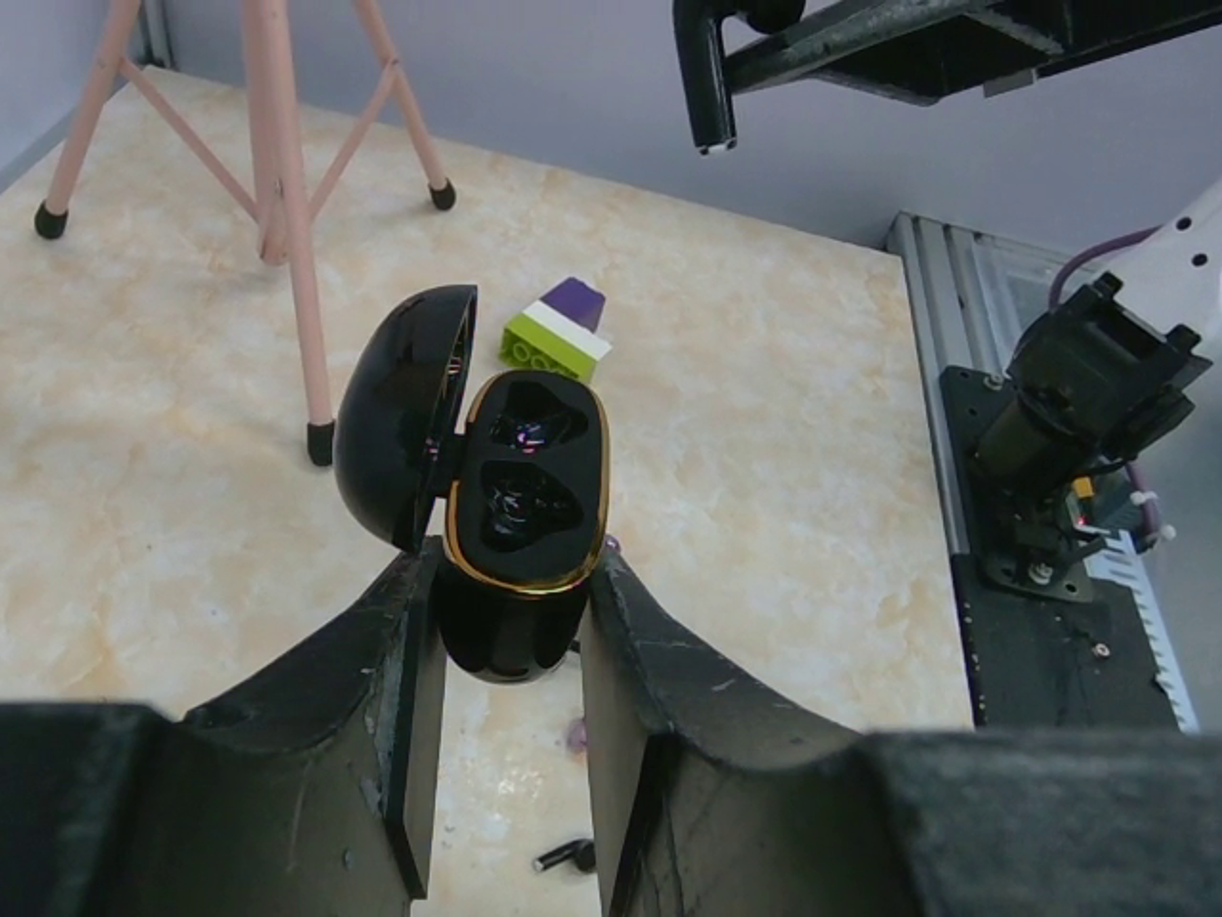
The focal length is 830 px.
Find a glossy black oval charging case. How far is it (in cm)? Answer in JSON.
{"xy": [516, 472], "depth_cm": 12.1}
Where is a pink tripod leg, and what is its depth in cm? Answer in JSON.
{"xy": [71, 167], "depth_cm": 54.2}
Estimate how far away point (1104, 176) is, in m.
0.711
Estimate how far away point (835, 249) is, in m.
0.722
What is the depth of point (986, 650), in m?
0.476
